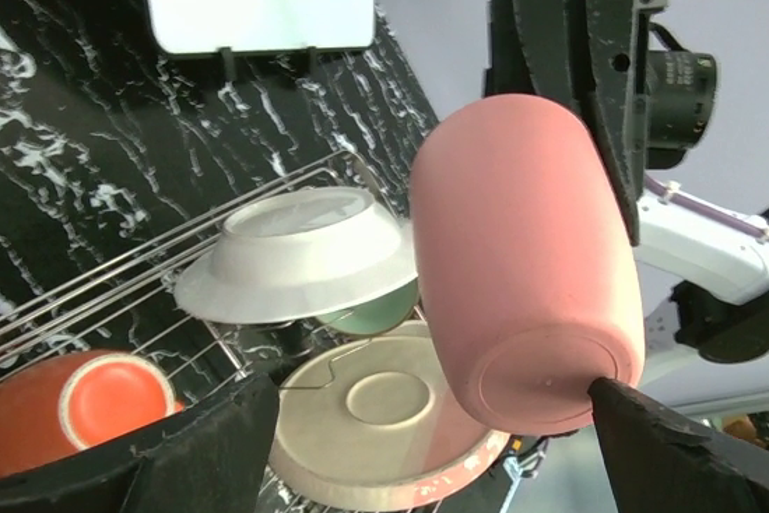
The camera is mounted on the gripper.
The white plate located at column 375, row 436, left or right of the fingertips, and how much?
A. 5.1 cm to the left
B. 5.1 cm to the right
Answer: A. 5.1 cm to the left
Question for the scene: gripper goes 30 cm ahead in its facing direction — is the white plate located at column 375, row 436 still beyond it?
A. Yes
B. No
Answer: B. No
